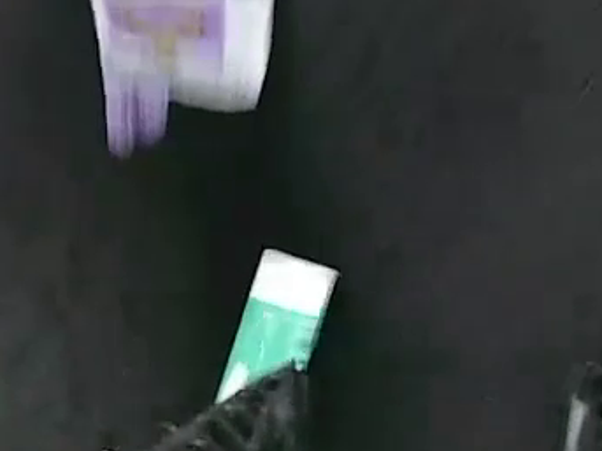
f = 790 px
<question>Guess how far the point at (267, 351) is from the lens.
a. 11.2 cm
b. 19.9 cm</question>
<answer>b</answer>
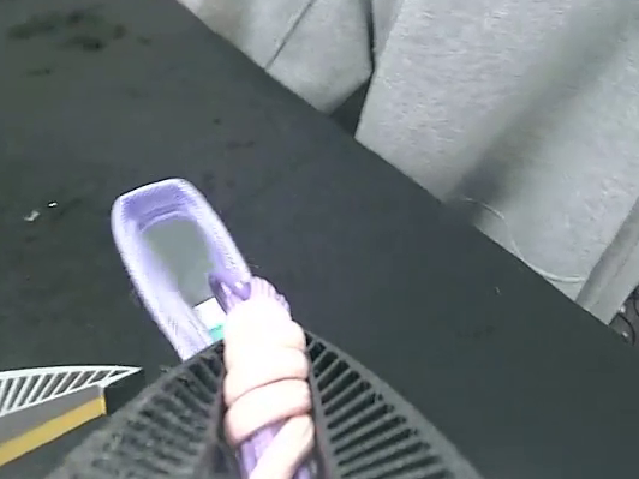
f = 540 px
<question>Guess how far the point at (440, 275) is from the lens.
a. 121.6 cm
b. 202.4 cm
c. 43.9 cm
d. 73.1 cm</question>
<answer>c</answer>
